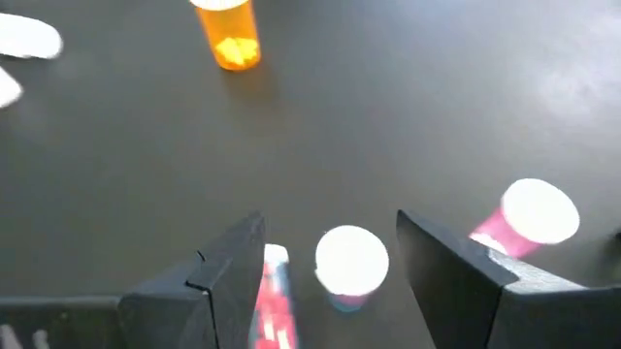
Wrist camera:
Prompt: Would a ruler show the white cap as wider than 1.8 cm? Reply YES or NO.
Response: YES

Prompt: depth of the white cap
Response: 12.4 cm

